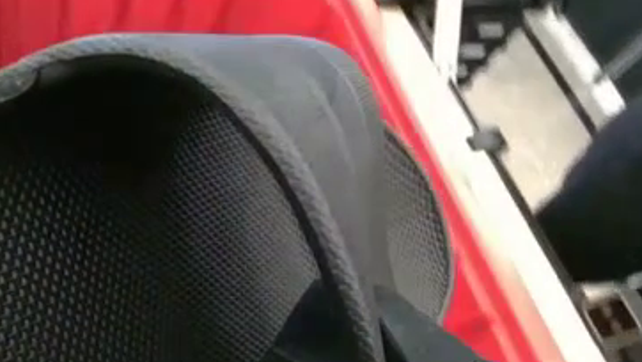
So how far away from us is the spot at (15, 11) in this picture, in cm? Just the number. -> 29.4
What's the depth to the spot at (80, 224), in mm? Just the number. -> 129
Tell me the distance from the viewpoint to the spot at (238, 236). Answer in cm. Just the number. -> 14.5
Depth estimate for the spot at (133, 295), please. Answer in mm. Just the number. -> 137
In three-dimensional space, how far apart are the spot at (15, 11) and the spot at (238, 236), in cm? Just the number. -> 22.6
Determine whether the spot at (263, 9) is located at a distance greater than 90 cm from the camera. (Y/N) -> N
